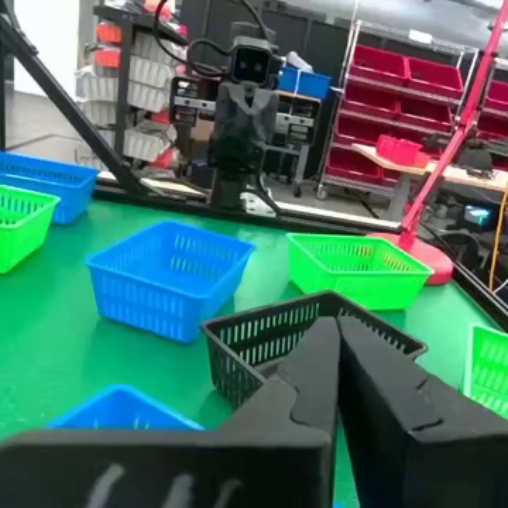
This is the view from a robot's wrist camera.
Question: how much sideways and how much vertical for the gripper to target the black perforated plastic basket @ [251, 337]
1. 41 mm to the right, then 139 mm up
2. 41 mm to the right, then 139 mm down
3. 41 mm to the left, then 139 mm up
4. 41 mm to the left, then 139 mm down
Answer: 4. 41 mm to the left, then 139 mm down

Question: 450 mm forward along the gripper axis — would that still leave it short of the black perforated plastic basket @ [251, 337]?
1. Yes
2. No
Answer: 2. No

